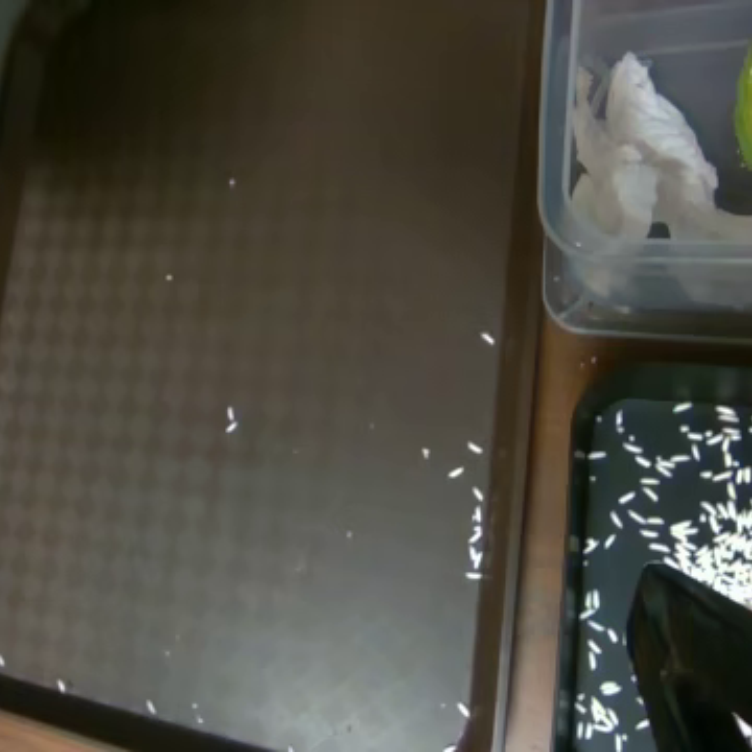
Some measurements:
- gripper-frame vertical shift to the white tissue at pixel (x=648, y=184) (inches): 1 up
- the black tray at pixel (x=642, y=389) from gripper fingertips (inches): 9
- remaining stroke from the fingertips to the white tissue at pixel (x=648, y=184) (inches): 8
